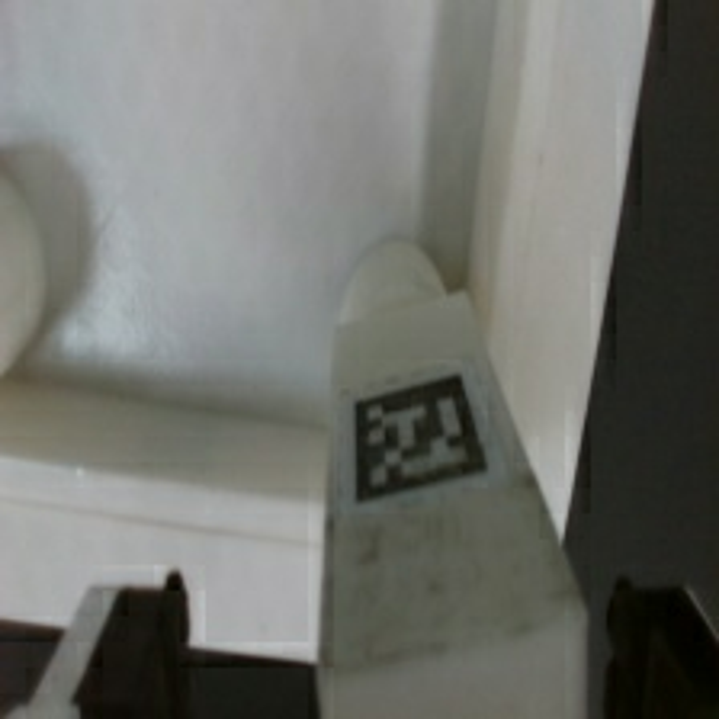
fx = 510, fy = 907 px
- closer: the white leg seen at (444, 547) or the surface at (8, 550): white leg seen at (444, 547)
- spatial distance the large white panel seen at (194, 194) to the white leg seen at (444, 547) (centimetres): 9.8
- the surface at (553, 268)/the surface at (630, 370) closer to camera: surface at (553, 268)
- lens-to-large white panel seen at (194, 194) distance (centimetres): 13.8
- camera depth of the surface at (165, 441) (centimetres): 13.7
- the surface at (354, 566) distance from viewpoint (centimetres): 6.8
